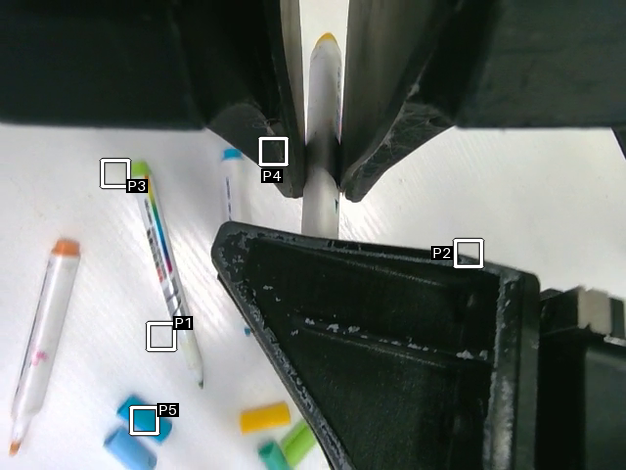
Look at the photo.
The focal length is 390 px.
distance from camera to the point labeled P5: 21.2 cm
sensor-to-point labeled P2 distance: 28.2 cm
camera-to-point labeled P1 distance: 22.1 cm
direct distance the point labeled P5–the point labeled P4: 19.1 cm
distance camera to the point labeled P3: 21.0 cm
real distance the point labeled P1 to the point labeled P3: 9.5 cm
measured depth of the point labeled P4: 9.4 cm
